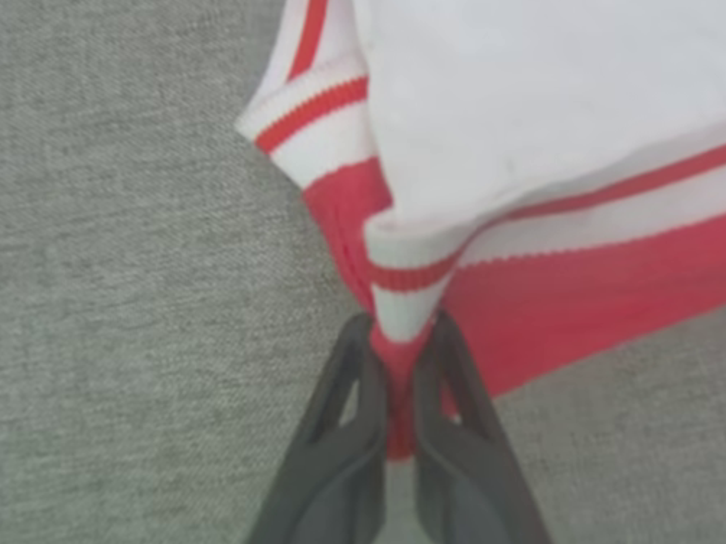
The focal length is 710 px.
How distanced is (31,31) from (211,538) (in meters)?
0.110

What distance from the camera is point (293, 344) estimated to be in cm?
13.8

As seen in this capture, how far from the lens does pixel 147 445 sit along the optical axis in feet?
0.443

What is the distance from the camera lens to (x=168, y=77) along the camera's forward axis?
0.493 feet

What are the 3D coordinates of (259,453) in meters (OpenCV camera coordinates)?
(-0.019, 0.034, 0.134)

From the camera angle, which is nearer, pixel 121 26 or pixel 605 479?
pixel 605 479

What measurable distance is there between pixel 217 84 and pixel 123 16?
0.026 meters

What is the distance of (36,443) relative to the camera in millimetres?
135

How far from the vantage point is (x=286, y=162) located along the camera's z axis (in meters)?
0.138

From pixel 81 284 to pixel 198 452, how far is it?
4.0 centimetres

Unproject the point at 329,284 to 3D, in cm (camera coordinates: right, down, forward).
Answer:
(-0.6, 0.2, 14.0)

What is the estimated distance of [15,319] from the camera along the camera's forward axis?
140 mm

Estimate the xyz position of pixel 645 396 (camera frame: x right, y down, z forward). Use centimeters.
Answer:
(5.6, 2.5, 13.6)

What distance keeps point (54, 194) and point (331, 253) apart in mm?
56

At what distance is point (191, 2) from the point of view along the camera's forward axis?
0.507 ft

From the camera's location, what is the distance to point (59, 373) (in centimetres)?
13.8

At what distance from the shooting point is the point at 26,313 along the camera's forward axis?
0.140 meters

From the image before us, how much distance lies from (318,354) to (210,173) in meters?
0.043
